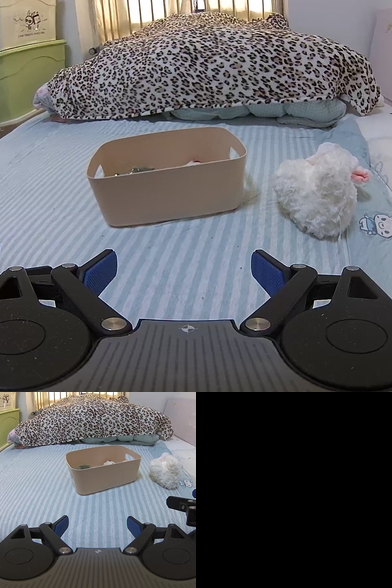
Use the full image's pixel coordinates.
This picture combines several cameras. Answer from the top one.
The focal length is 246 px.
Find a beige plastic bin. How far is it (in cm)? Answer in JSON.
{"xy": [170, 193], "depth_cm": 42.3}
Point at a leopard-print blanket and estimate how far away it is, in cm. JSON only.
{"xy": [215, 66], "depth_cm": 77.1}
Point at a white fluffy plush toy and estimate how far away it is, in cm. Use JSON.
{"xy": [317, 193], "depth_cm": 36.8}
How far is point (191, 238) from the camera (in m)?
0.428
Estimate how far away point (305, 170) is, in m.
0.408
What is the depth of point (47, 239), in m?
0.440
